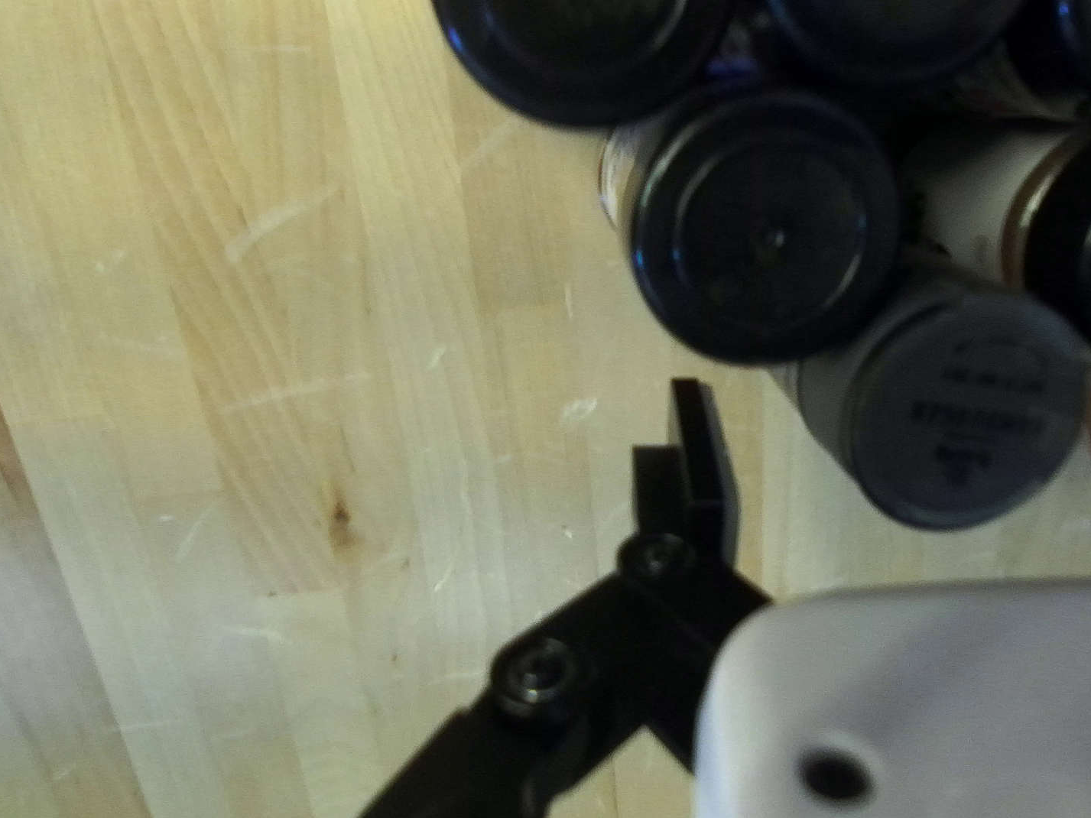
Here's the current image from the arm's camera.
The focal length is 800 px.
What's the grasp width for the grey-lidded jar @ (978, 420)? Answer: around 4.1 centimeters
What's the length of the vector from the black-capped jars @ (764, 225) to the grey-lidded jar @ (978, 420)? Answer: around 5.0 centimeters
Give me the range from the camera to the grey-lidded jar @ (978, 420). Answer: around 13.5 centimeters
